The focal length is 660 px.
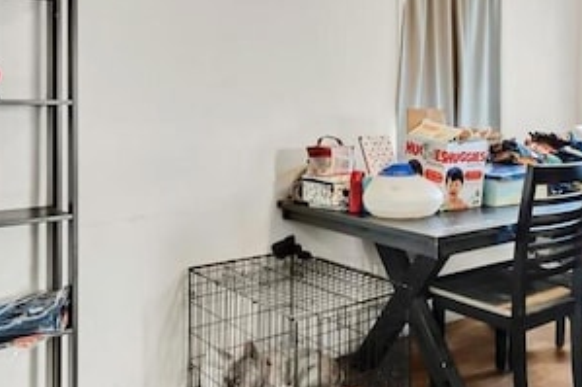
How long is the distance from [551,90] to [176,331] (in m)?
2.74

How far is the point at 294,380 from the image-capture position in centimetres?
252

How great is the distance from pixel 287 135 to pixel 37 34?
41.0 inches

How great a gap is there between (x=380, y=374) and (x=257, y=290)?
0.62m

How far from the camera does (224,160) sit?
276 centimetres

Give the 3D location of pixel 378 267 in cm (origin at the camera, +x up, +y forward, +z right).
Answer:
(-37, 334, 45)

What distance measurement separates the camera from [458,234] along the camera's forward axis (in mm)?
2238

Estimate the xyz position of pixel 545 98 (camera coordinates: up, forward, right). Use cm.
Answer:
(60, 400, 162)

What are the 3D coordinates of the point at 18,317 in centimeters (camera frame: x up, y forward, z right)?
(-37, 224, -82)

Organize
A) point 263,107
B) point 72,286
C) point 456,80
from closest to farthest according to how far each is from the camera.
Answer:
point 72,286 → point 263,107 → point 456,80

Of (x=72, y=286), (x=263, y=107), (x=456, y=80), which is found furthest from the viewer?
(x=456, y=80)

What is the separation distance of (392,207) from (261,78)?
808 millimetres

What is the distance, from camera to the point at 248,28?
9.06 feet

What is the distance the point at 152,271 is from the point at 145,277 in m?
0.03

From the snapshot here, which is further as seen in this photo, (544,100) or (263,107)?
(544,100)

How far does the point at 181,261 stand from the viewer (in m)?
2.72

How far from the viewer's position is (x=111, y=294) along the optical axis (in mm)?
2578

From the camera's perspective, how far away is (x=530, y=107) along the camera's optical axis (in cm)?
391

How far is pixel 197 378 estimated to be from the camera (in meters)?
2.79

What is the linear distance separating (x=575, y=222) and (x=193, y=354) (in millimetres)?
1583

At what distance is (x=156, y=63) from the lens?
2562 mm

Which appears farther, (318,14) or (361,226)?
(318,14)

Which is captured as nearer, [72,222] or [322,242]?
[72,222]
